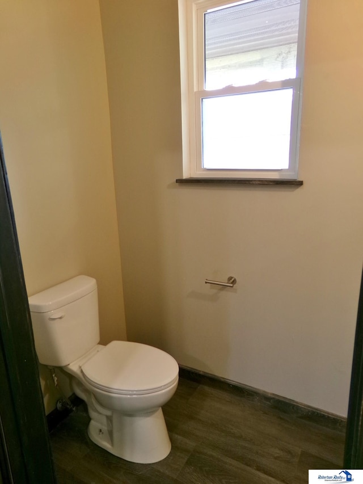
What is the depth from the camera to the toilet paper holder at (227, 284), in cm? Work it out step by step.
Opposite edges: (204, 282), (236, 282)
Actual span parallel to the image plane ≈ 17.9 cm
Apparent span = 236 − 204 = 32 px
Focal length ≈ 320 px
Depth = focal length × actual span ÷ apparent span = 320 × 17.9 ÷ 32 = 179.0 cm
